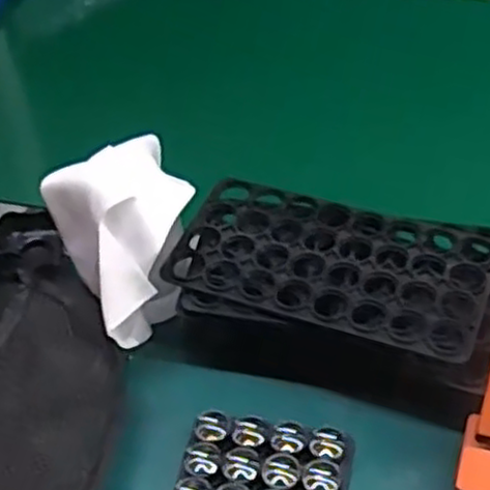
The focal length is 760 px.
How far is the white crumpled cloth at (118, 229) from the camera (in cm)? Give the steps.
Opposite edges: (59, 169), (144, 343)
Real size: about 12.6 cm
Size in pixels = sqrt((144 - 59)^2 + (343 - 169)^2) = 194 px
Distance = focal length * real size / size in pixels = 760 * 12.6 / 194 = 49.4 cm
